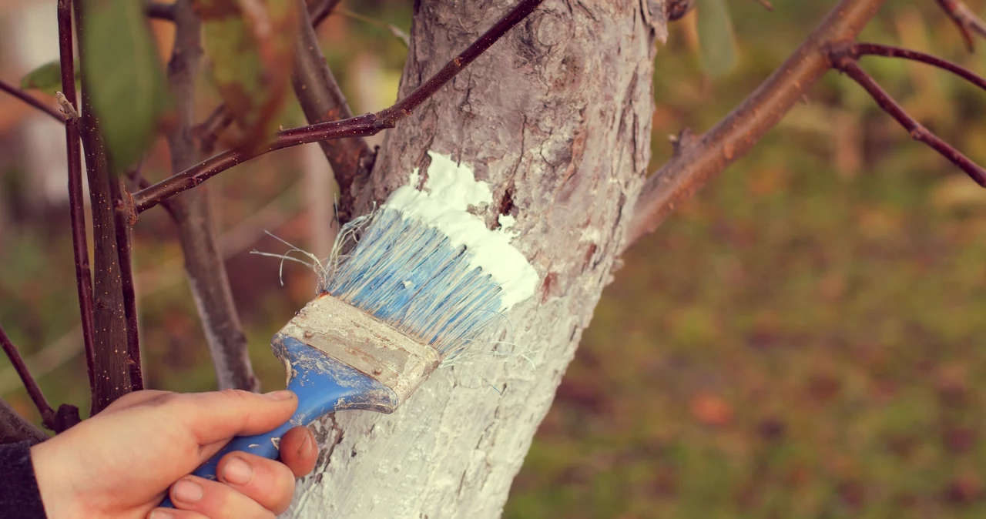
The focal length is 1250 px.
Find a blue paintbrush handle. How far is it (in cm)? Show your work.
Pixel: (313, 400)
Edges: (161, 504), (358, 370)
Size in the image = √((358 − 161)² + (504 − 370)²) = 238 px
Physical size ≈ 11.4 cm
Distance from the camera = focal length × physical size ÷ size in the image = 1250 × 11.4 ÷ 238 = 59.9 cm
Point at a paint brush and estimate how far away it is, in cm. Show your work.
Pixel: (397, 303)
Edges: (166, 500), (491, 193)
Size in the image = √((491 − 166)² + (500 − 193)²) = 447 px
Physical size ≈ 21.7 cm
Distance from the camera = focal length × physical size ÷ size in the image = 1250 × 21.7 ÷ 447 = 60.7 cm
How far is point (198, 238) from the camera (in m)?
0.74
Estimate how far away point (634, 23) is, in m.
0.60
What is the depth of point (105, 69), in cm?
37.6
